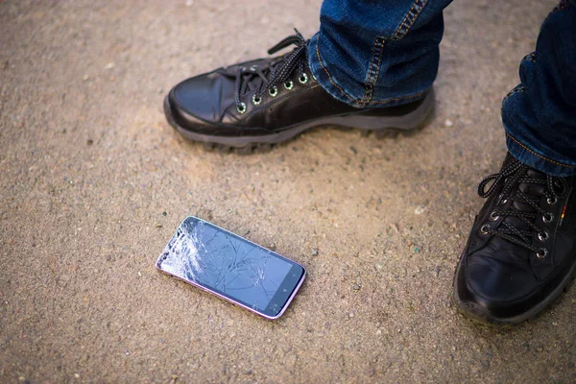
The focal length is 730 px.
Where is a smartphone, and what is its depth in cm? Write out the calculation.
Location: (231, 268)
Edges: (168, 243), (295, 293)
Apparent size = sqrt((295 - 168)^2 + (293 - 243)^2) = 136 px
Physical size ≈ 13.5 cm
Distance = focal length * physical size / apparent size = 730 * 13.5 / 136 = 72.5 cm
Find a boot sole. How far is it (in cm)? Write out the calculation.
Location: (297, 130)
Edges: (185, 137), (429, 114)
Apparent size = sqrt((429 - 185)^2 + (137 - 114)^2) = 245 px
Physical size ≈ 27.3 cm
Distance = focal length * physical size / apparent size = 730 * 27.3 / 245 = 81.3 cm
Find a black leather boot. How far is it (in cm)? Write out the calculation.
Location: (274, 103)
Edges: (164, 101), (431, 107)
Apparent size = sqrt((431 - 164)^2 + (107 - 101)^2) = 267 px
Physical size ≈ 29.3 cm
Distance = focal length * physical size / apparent size = 730 * 29.3 / 267 = 80.1 cm
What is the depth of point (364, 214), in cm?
78.4
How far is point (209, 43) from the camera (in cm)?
92.2
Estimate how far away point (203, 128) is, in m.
0.81
